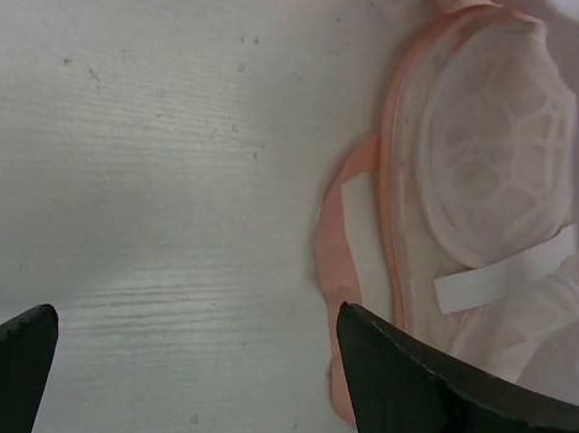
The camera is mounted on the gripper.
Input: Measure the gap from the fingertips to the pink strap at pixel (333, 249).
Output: 0.15 m
